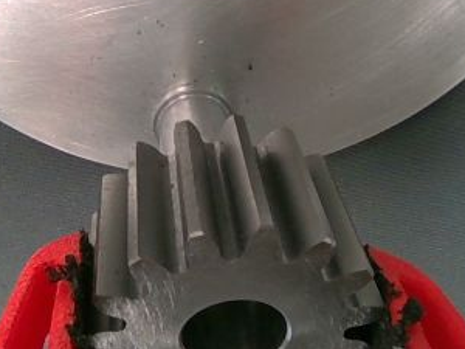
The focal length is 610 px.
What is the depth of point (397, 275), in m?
0.081
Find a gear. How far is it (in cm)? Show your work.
Pixel: (234, 276)
Endpoints: (96, 269), (367, 261)
Span in pixels = √((367 − 96)² + (269 − 261)²) = 271 px
True span ≈ 3.5 cm
Distance = focal length × true span / span in pixels = 610 × 3.5 / 271 = 7.9 cm
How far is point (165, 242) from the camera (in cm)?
7.8
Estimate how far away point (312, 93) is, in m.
0.125
